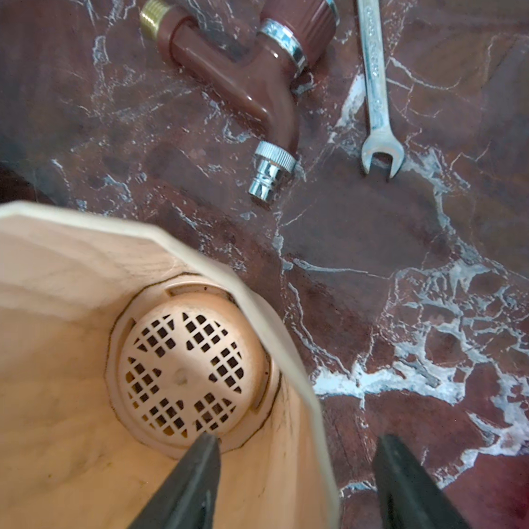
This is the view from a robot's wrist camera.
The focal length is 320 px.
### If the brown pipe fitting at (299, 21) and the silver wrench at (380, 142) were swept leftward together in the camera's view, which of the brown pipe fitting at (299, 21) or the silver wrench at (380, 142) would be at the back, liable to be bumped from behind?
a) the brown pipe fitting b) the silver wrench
b) the silver wrench

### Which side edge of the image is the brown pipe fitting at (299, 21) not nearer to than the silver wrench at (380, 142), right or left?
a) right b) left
a) right

